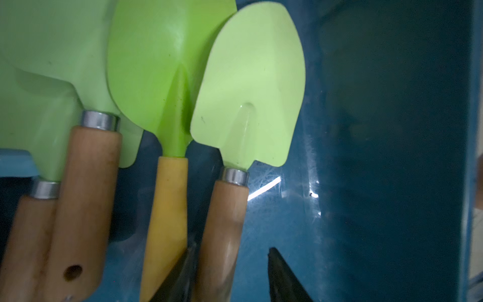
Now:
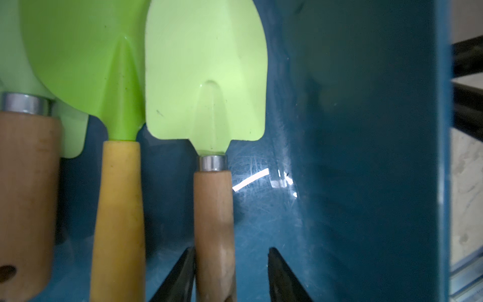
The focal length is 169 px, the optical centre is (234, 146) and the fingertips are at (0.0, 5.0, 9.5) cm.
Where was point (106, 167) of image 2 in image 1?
[161, 180]
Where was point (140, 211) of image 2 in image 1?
[185, 220]
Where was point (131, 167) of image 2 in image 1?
[182, 181]
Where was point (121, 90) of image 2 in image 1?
[178, 111]
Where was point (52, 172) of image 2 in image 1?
[113, 182]
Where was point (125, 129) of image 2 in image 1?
[178, 147]
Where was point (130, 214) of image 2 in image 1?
[178, 223]
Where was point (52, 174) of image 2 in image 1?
[113, 184]
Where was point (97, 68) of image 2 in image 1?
[159, 91]
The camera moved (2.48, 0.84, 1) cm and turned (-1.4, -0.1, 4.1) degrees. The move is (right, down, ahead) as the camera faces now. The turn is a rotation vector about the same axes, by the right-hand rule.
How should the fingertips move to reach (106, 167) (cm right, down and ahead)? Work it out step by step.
Same point in image 1: (161, 180)
Lens distortion: small
With the camera's turn undone = (161, 180) rotated by (1.4, 0.1, -4.1) degrees = (164, 181)
Shift in x = 164 - 106 = 58 px
Pixels from centre = 164 - 234 = -70 px
Depth = (focal length × move right - pixels from centre × move ahead) / shift = (169 × 2.48 - (-70) × 1) / 58 = (419.12 - (-70)) / 58 = 489.12 / 58 = 8.4 cm
Right of the camera = (x - centre x) × depth / focal length = (106 - 234) × 8.4 / 169 = -6.4 cm
Down from the camera = (y - centre y) × depth / focal length = (167 - 146) × 8.4 / 169 = 1.0 cm
From the fingertips = (right, down, depth) - fingertips = (-6.4, 1.0, 8.4) - (0.0, 5.0, 9.5) = (-6.4, -4.0, -1.1) cm
If I closed now, would that point be between the fingertips? no
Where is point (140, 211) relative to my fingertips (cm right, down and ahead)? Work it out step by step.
Same point in image 1: (185, 220)
Lens distortion: small
With the camera's turn undone = (185, 220) rotated by (1.4, 0.1, -4.1) degrees = (191, 218)
Shift in x = 191 - 140 = 51 px
Pixels from centre = 191 - 234 = -43 px
Depth = (focal length × move right - pixels from centre × move ahead) / shift = (169 × 2.48 - (-43) × 1) / 51 = (419.12 - (-43)) / 51 = 462.12 / 51 = 9.1 cm
Right of the camera ≈ -5.0 cm
Down from the camera ≈ 3.2 cm
From the fingertips = (right, down, depth) - fingertips = (-5.0, 3.2, 9.1) - (0.0, 5.0, 9.5) = (-5.0, -1.8, -0.4) cm
If I closed now, would that point be between the fingertips? no
